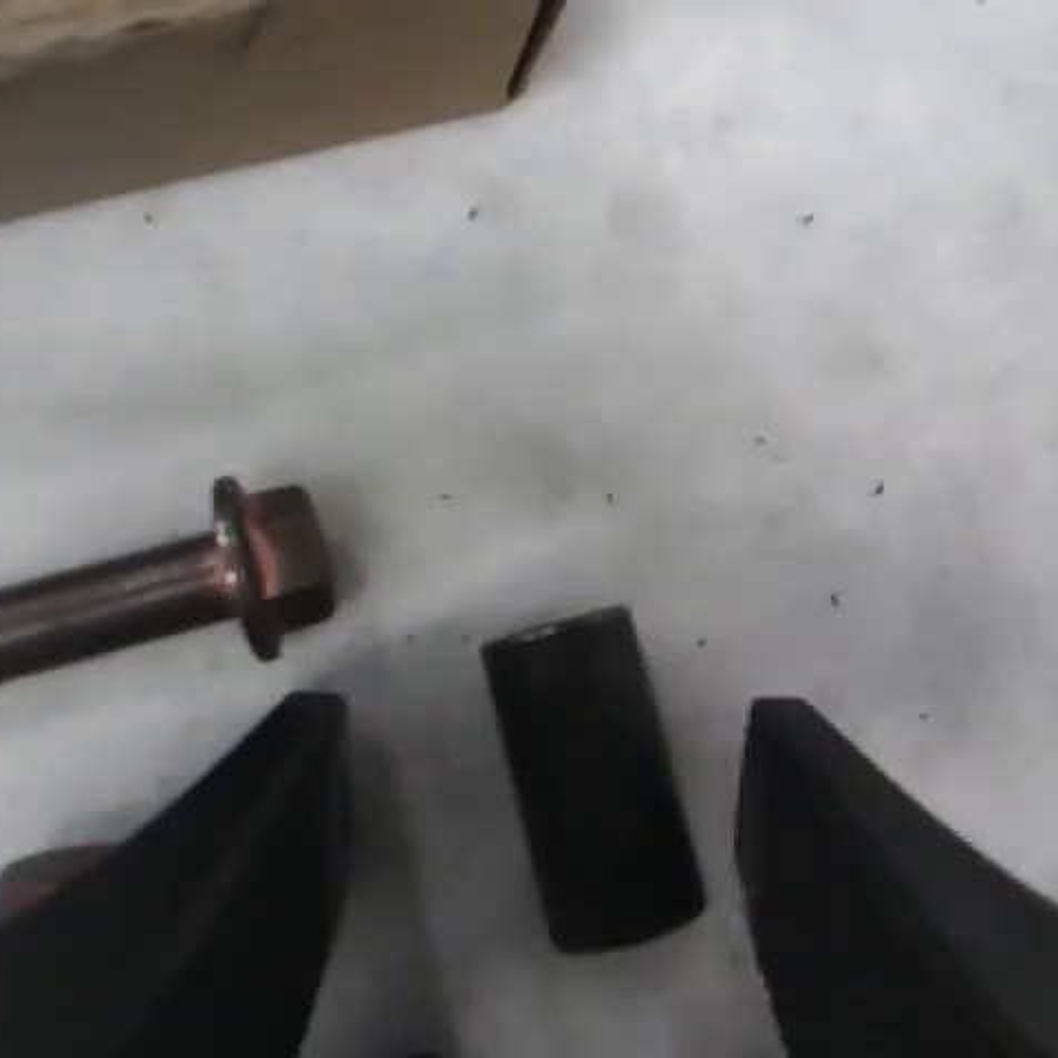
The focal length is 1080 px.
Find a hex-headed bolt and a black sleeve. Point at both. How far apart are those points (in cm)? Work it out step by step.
Hex-headed bolt: at (71, 607), depth ≈ 11.8 cm
Black sleeve: at (596, 776), depth ≈ 12.5 cm
Difference in the image plane ≈ 6.1 cm
Depth difference = 12.5 - 11.8 = 0.7 cm
Straight-line distance = sqrt(difference in the image plane^2 + depth difference^2) = sqrt(6.1^2 + 0.7^2) = 6.1 cm
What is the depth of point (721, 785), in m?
0.138
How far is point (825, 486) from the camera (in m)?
0.148
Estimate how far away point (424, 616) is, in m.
0.135
